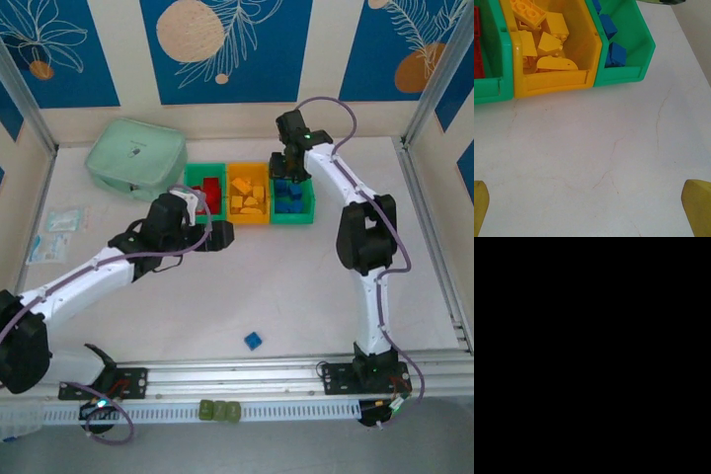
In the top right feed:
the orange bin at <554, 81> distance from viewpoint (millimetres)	250
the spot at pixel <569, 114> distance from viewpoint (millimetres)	295
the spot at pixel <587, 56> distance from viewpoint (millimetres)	278
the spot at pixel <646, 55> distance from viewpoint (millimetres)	343
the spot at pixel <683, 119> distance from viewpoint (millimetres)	452
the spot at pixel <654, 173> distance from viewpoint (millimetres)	351
